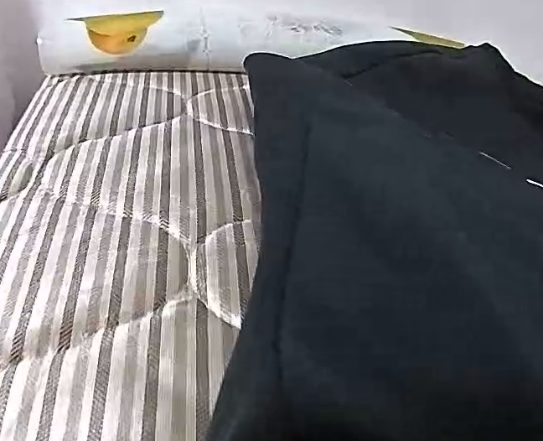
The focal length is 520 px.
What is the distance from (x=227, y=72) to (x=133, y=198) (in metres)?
0.174

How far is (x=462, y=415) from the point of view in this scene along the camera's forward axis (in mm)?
121

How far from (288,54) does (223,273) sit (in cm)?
21.9

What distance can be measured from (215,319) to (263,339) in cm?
5.0

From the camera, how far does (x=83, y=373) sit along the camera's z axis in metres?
0.144

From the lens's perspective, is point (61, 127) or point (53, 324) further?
point (61, 127)

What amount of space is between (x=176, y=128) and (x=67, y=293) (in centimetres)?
13.6

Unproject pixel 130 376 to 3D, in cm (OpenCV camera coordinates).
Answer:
(-4.2, 4.7, 14.5)

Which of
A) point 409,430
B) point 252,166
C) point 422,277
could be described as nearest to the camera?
point 409,430

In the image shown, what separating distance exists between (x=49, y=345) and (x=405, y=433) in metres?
0.113

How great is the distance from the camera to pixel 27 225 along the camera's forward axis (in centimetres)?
20.1

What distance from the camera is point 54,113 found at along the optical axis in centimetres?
29.1

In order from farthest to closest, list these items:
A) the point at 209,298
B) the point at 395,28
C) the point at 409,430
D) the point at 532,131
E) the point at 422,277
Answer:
the point at 395,28 → the point at 532,131 → the point at 209,298 → the point at 422,277 → the point at 409,430

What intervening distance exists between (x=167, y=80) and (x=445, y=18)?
0.242 meters

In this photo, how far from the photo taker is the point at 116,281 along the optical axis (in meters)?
0.179

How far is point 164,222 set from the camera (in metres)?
0.210

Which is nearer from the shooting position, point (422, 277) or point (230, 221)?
point (422, 277)

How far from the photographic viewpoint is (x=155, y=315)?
0.550 ft

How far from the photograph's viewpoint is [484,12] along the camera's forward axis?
0.402m

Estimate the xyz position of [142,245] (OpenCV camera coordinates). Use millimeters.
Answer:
(-50, 9, 196)

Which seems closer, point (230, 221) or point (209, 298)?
point (209, 298)

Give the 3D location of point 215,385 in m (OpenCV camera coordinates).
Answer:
(-0.016, 0.049, 0.148)

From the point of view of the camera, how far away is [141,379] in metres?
0.145
